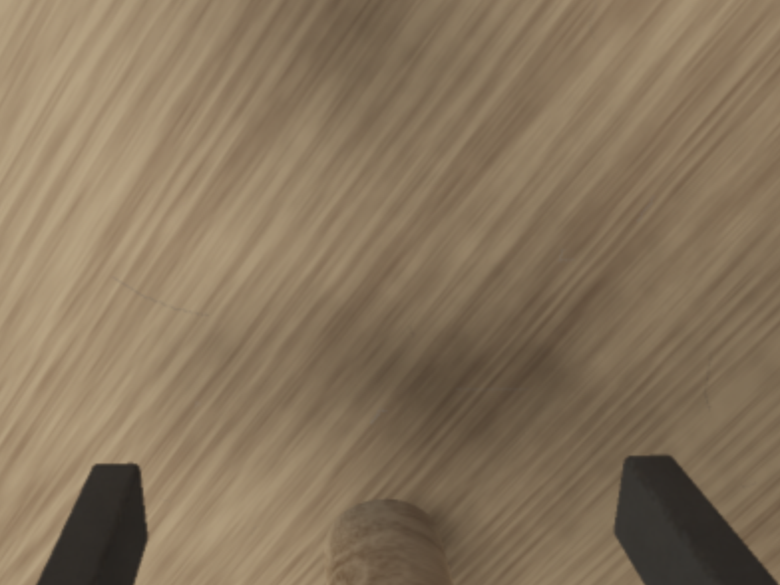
the point at (x=769, y=363) sideways correction (millimetres; positive means right) = 100
the point at (x=769, y=363) approach depth from the gripper tips (millimetres) = 63
